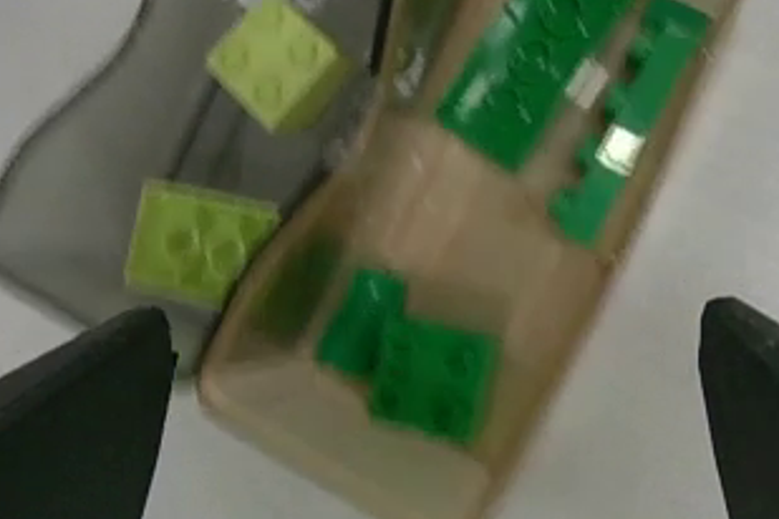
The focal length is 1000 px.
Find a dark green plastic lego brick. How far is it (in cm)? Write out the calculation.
Position in the image: (560, 11)
Edge pixels: (489, 26), (571, 80)
Span in the image = √((571 − 489)² + (80 − 26)²) = 98 px
Physical span ≈ 3.0 cm
Depth = focal length × physical span ÷ span in the image = 1000 × 3.0 ÷ 98 = 30.6 cm
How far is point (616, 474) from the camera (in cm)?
28.5
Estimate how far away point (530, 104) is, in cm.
29.1
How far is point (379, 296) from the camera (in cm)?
29.3
